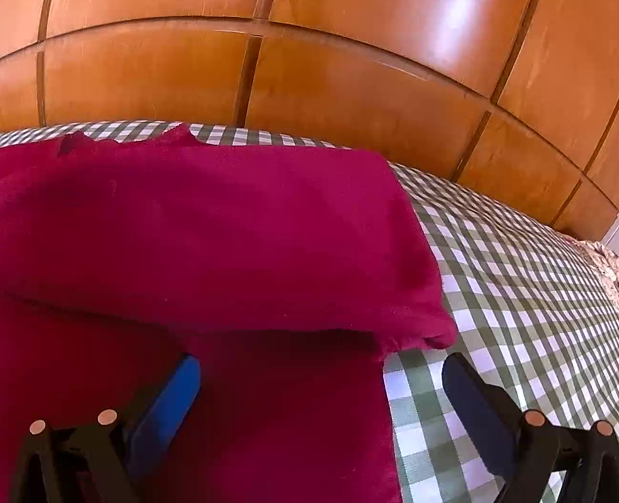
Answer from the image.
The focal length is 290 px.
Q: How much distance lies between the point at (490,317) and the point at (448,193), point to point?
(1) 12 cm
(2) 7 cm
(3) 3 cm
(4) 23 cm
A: (4)
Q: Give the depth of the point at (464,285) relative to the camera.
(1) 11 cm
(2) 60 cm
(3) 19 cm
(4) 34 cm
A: (3)
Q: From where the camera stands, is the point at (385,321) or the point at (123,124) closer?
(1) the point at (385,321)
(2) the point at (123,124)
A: (1)
